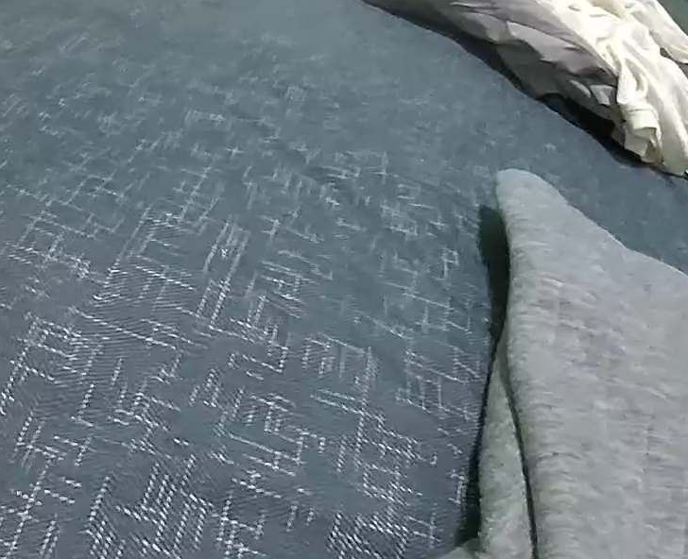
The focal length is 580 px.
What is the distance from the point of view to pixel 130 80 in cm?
27.6

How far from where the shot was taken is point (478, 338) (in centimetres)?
22.1

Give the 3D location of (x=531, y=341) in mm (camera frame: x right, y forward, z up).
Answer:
(64, 195, -20)

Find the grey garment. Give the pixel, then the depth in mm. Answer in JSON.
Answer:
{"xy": [619, 433], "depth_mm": 172}

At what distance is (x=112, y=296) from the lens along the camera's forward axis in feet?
0.58

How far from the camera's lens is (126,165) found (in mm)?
224

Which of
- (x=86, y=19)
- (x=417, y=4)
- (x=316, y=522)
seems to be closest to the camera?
(x=316, y=522)

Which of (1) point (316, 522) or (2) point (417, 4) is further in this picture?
(2) point (417, 4)

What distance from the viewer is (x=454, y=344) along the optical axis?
21.4 centimetres

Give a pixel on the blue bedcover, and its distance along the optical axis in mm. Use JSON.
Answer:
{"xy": [61, 293], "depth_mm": 170}

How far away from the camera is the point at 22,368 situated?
14.7 cm

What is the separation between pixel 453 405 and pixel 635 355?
8.2cm

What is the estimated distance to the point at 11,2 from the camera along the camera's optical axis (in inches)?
12.75

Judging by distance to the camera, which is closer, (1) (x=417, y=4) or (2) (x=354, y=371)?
(2) (x=354, y=371)

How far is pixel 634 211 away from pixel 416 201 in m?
0.21

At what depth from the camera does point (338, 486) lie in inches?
6.23

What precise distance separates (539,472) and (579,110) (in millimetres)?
446

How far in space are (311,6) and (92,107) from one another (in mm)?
277

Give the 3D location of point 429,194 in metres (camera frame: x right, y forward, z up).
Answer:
(0.041, 0.285, 0.042)
